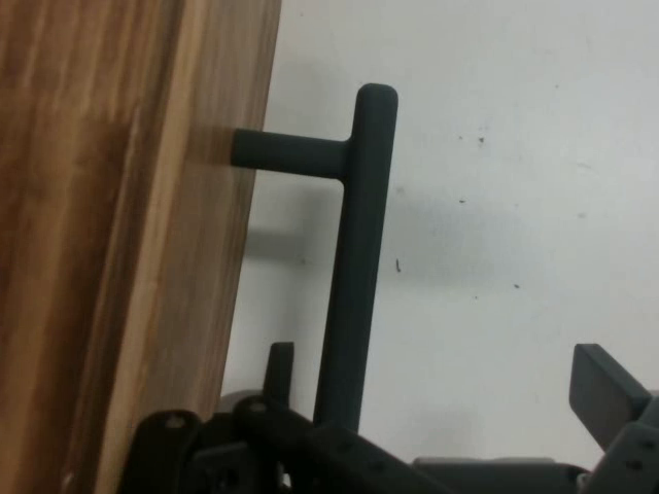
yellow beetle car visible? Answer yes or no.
No
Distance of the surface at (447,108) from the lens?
Roughly 11.7 in
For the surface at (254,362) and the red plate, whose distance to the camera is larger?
I don't see the red plate anywhere in the frame.
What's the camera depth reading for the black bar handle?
Roughly 8.4 in
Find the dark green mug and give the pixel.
This photo doesn't show any dark green mug.
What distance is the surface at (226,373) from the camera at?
Roughly 11.0 in
